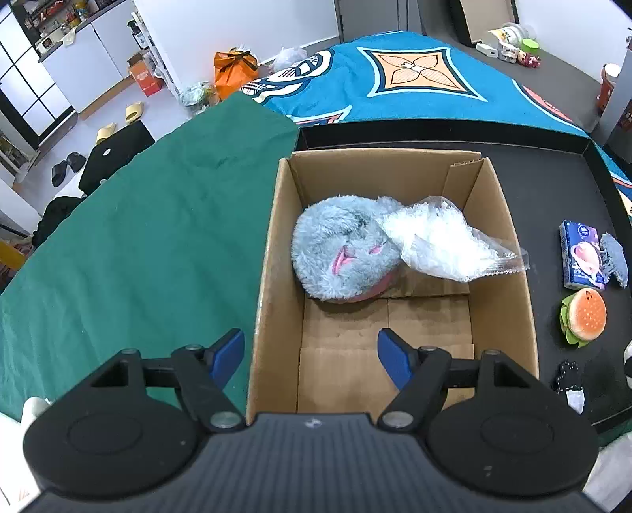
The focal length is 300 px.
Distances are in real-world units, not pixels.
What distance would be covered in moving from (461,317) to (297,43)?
1.582m

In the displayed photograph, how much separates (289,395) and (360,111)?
0.365 meters

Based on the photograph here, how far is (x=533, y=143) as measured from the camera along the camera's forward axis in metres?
0.279

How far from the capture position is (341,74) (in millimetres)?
410

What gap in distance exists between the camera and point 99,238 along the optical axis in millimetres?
358

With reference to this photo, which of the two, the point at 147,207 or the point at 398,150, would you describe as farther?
the point at 147,207

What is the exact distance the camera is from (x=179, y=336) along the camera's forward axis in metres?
0.271

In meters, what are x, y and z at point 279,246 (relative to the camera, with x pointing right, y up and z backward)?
(-0.021, 0.012, -0.188)

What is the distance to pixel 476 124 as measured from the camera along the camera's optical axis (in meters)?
0.283

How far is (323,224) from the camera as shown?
0.660ft

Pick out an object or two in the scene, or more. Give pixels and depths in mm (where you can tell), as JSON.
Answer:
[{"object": "open cardboard box", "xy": [272, 253], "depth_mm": 176}, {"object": "fluffy grey-blue plush", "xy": [340, 253], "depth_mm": 201}, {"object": "green cloth", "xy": [138, 245], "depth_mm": 336}, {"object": "clear plastic bag", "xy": [446, 245]}]

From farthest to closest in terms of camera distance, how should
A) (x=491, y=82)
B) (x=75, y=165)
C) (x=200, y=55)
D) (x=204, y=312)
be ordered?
(x=75, y=165) > (x=200, y=55) > (x=491, y=82) > (x=204, y=312)

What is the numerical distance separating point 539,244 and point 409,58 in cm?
40.0

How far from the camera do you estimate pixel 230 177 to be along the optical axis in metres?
0.357

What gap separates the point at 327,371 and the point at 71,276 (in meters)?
0.409

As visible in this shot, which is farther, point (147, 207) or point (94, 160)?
point (94, 160)

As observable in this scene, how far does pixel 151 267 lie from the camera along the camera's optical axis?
0.316 meters

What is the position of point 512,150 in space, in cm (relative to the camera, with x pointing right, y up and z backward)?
(25.3, 14.4, -28.8)
